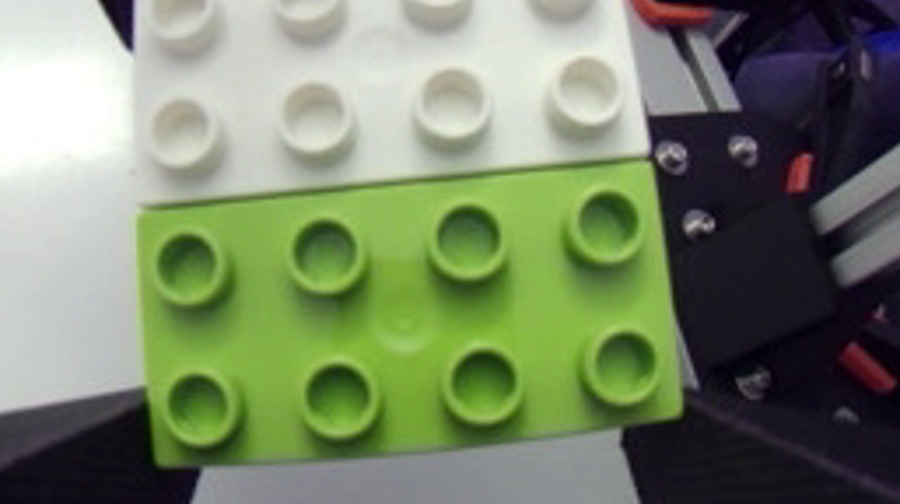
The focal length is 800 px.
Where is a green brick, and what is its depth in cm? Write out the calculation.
Location: (411, 316)
Endpoints: (145, 344), (668, 289)
Size in the image = sqrt((668 - 145)**2 + (344 - 289)**2) = 526 px
Physical size ~ 6.7 cm
Depth = focal length * physical size / size in the image = 800 * 6.7 / 526 = 10.2 cm
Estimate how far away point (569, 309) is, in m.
0.096
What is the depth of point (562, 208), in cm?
9.9
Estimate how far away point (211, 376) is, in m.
0.093
